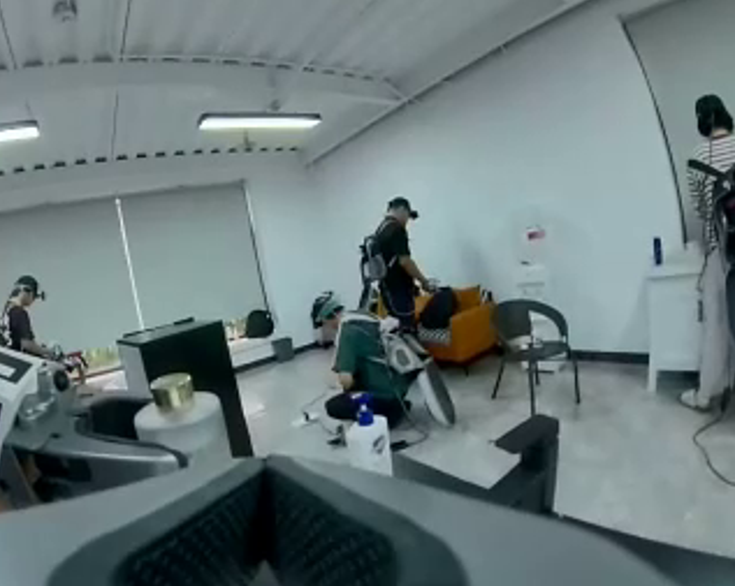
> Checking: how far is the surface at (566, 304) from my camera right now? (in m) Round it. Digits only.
2.8
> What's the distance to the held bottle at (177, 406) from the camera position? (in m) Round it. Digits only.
0.2
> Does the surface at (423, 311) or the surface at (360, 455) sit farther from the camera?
surface at (423, 311)
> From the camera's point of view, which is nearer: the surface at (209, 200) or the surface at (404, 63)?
surface at (404, 63)
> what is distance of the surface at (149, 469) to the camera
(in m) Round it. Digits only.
0.2
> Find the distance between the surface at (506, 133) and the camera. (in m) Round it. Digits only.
2.8
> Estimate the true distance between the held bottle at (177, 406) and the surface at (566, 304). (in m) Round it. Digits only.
3.1
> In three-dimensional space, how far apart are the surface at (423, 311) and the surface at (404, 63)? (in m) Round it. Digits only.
2.3
